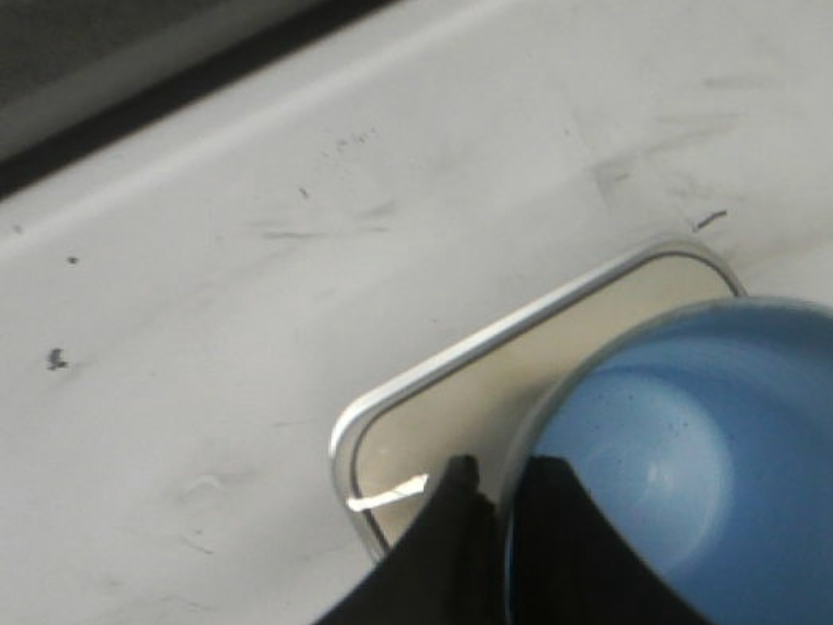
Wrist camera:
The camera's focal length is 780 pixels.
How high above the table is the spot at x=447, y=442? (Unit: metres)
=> 0.040 metres
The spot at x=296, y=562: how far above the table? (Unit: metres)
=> 0.000 metres
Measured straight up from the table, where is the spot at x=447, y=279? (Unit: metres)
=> 0.000 metres
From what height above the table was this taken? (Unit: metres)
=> 0.277 metres
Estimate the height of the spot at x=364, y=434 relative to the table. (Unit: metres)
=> 0.038 metres
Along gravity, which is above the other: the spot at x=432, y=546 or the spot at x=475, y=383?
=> the spot at x=432, y=546
